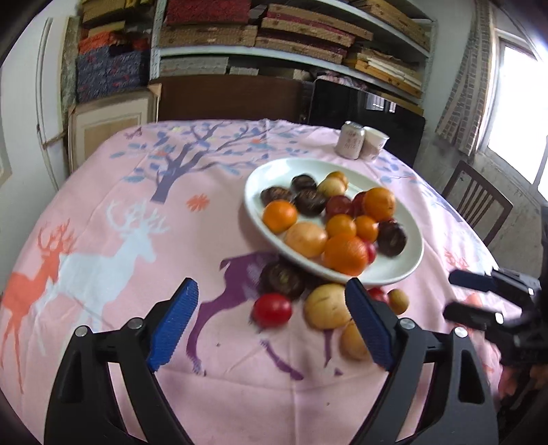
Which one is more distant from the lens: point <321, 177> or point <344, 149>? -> point <344, 149>
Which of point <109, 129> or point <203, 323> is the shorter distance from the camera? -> point <203, 323>
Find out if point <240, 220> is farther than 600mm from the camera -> no
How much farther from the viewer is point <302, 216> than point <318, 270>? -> 95mm
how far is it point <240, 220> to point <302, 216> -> 80mm
